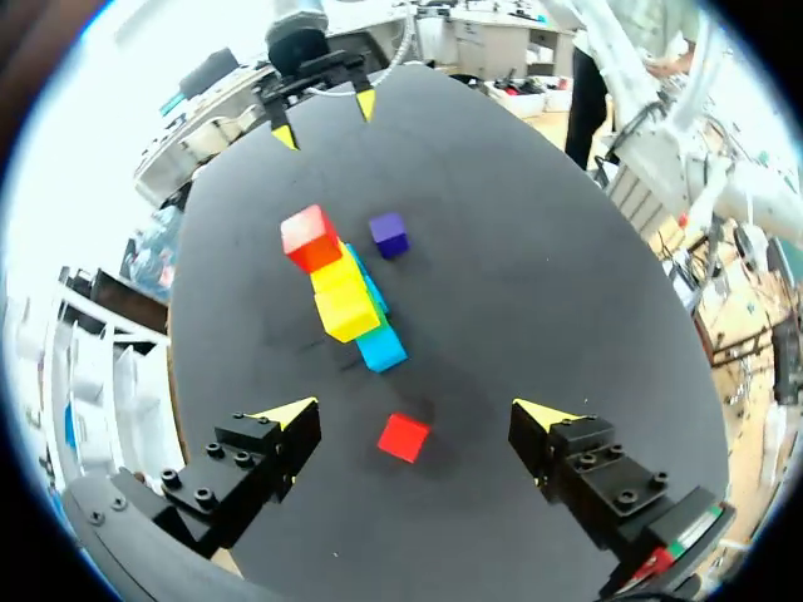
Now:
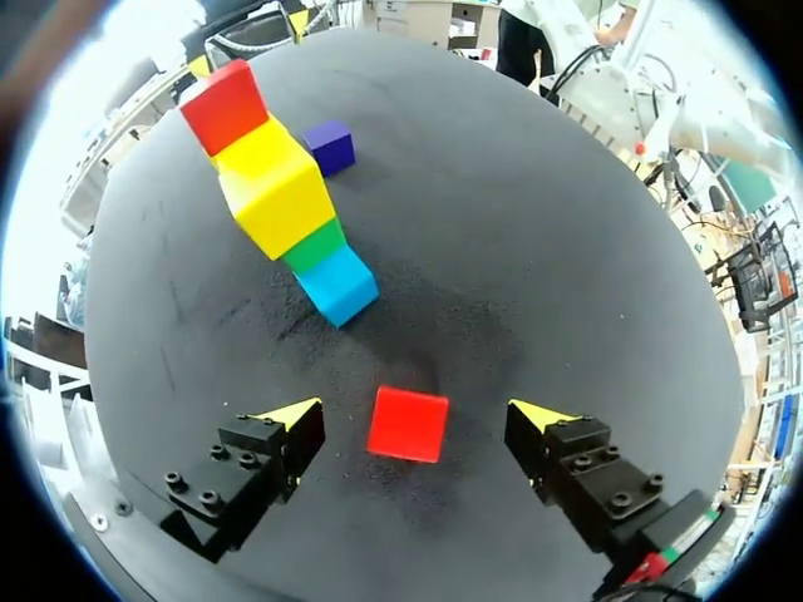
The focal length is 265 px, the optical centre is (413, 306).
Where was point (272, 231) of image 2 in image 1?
[345, 335]
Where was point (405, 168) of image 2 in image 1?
[445, 259]
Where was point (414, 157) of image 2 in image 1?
[454, 249]
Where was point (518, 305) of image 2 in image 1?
[499, 381]
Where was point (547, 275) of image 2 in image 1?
[529, 362]
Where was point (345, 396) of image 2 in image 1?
[374, 414]
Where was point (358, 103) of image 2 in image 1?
[420, 179]
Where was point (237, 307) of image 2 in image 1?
[315, 343]
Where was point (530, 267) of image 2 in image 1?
[517, 354]
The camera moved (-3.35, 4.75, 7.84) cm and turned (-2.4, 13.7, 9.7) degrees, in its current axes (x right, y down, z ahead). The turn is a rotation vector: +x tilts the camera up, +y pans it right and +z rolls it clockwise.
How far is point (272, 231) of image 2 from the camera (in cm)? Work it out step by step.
Match in image 1: (345, 335)
Lens distortion: too large to triangulate
Depth by eye ≈ 7.6 cm
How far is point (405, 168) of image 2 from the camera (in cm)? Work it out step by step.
Match in image 1: (445, 259)
Lens distortion: too large to triangulate
Depth by eye ≈ 18.3 cm
